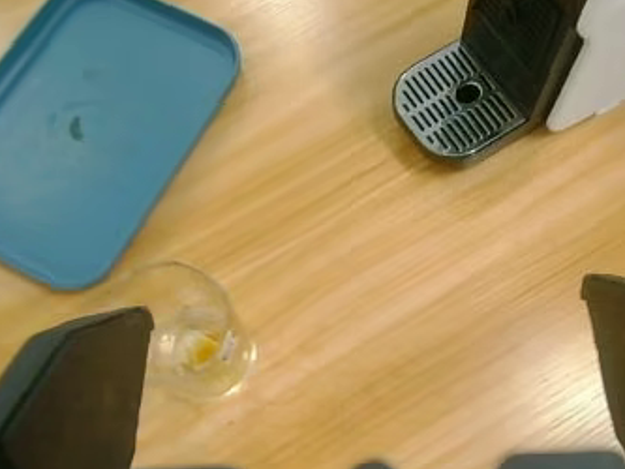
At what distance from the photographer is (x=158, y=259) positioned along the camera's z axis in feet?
1.38

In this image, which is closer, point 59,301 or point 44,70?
point 59,301

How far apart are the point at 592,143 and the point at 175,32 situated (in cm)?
33.8

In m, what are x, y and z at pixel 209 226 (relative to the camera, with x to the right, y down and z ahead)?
(-0.075, -0.005, 0.429)

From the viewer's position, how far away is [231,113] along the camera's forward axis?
0.47 metres

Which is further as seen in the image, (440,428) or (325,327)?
(325,327)

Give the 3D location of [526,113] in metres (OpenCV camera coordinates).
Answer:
(0.153, -0.085, 0.410)

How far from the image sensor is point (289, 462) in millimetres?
352

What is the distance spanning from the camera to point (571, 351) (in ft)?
1.19

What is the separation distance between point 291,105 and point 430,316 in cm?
19.9

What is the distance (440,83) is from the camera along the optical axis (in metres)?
0.43

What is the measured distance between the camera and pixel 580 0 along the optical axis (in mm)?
318

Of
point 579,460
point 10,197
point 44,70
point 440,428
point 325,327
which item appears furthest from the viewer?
point 44,70

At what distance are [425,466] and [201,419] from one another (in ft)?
0.51

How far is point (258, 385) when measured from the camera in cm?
37.6

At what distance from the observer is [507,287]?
15.25 inches

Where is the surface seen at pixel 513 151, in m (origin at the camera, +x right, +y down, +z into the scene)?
(0.152, -0.063, 0.432)

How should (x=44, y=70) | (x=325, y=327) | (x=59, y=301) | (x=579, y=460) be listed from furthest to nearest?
(x=44, y=70), (x=59, y=301), (x=325, y=327), (x=579, y=460)

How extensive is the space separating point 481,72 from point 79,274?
0.33m

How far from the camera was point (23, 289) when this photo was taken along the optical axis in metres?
0.42

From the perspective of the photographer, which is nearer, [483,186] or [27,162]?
[483,186]

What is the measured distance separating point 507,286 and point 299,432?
0.18 meters

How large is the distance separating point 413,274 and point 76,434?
12.95 inches
